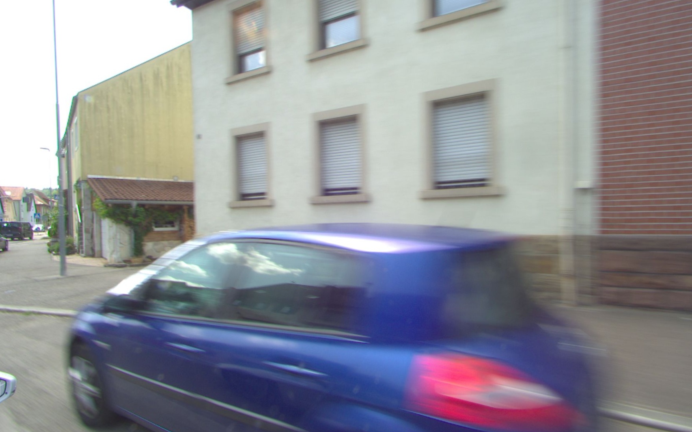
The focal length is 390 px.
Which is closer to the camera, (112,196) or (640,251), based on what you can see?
(640,251)

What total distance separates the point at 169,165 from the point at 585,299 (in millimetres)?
18797

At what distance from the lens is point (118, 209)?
43.4ft

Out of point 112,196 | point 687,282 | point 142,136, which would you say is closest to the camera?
point 687,282

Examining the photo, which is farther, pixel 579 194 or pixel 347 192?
pixel 347 192

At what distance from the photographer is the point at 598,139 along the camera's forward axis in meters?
5.60

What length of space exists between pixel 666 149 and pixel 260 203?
7.49m

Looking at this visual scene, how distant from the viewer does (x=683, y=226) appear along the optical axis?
506cm

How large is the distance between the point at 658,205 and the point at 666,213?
140 millimetres

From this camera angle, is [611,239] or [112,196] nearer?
[611,239]

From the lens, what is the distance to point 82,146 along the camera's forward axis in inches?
684

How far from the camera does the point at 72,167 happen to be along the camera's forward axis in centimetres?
2188

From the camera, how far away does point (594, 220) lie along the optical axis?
561cm

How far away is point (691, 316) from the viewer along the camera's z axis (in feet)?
16.1

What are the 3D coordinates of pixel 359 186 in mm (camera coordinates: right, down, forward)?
(273, -578, 7890)

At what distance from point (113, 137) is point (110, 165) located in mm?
1288

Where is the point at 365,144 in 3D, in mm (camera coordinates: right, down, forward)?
(395, -1341, 7621)

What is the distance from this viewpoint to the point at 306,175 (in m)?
8.45

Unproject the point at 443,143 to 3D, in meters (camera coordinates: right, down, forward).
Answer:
(1.76, -1.26, 6.96)

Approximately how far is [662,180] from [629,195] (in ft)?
1.40

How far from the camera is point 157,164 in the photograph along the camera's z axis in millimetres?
19126

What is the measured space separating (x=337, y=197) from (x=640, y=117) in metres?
5.12

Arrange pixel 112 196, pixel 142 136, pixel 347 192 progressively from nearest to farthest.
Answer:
pixel 347 192
pixel 112 196
pixel 142 136
